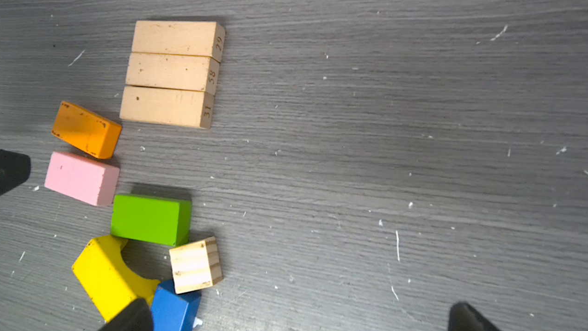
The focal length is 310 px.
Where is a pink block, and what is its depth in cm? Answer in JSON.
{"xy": [83, 178], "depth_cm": 25.1}
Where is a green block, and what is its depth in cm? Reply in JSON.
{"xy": [148, 219], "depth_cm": 22.9}
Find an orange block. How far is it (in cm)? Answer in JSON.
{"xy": [86, 130], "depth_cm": 25.6}
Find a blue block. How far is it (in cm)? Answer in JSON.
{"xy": [176, 307], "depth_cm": 21.3}
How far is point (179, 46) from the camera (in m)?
0.238
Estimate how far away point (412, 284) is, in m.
0.187
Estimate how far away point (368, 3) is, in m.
0.214
